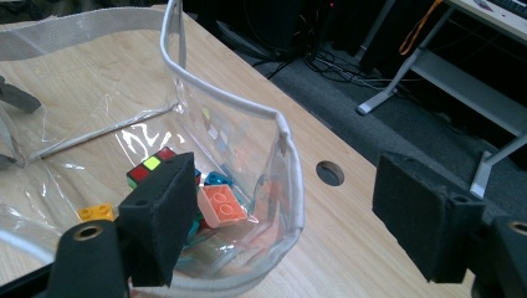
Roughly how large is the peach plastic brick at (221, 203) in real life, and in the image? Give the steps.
Actual size ≈ 3.5 cm
Opposite edges: (202, 213), (234, 197)
Size in pixels = √((234 - 202)² + (213 - 197)²) = 36 px
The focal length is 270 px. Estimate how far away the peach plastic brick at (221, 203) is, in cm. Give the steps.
Distance = focal length · actual size / size in pixels = 270 · 3.5 / 36 = 26.2 cm
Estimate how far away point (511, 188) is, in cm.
161.9
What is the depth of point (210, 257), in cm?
30.4
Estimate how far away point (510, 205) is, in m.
1.519
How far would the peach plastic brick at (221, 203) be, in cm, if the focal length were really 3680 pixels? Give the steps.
Distance = focal length · actual size / size in pixels = 3680 · 3.5 / 36 = 357.8 cm
